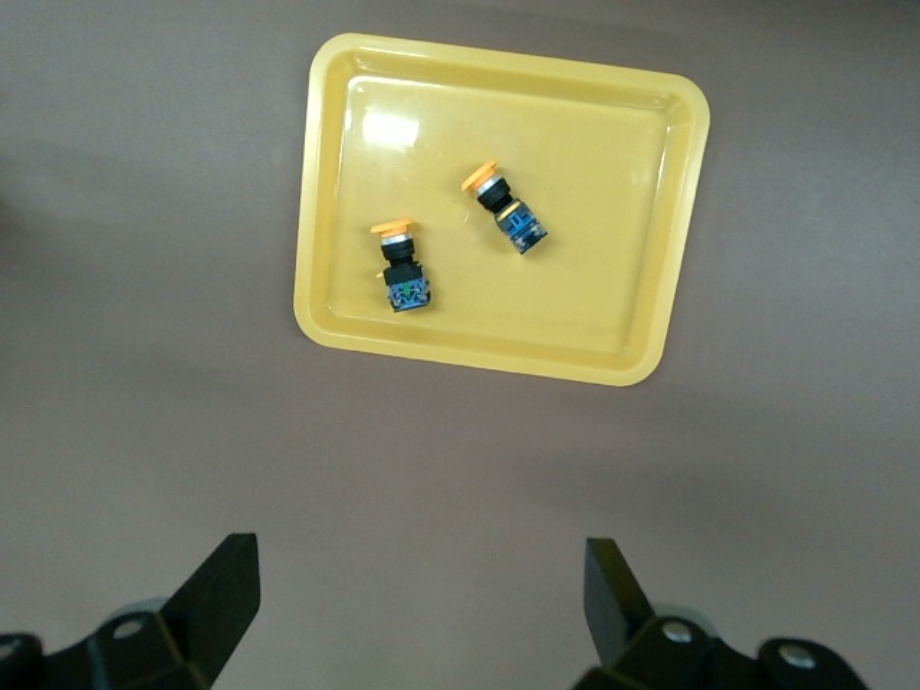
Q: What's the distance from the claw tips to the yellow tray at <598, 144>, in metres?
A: approximately 0.423 metres
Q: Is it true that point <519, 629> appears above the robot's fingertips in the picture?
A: no
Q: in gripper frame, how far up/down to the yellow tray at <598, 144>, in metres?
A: 0.199 metres up
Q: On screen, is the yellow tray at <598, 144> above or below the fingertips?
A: above
